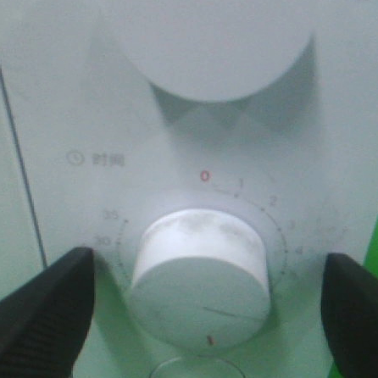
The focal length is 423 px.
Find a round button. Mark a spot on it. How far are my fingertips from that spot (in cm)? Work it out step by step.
Where the fingertips would meet: at (214, 279), depth ≈ 12.0 cm
Round button: at (198, 375), depth ≈ 15.1 cm
Ahead = object depth - fingertip depth = 15.1 - 12.0 = 3.1 cm
Right of the fingertips ≈ -0.6 cm
Down from the fingertips ≈ 4.2 cm
Distance = √(ahead² + right² + down²) = √(3.1² + (-0.6)² + 4.2²) = 5.3 cm
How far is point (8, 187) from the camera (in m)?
0.11
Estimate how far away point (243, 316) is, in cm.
11.1
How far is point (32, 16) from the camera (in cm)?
8.9
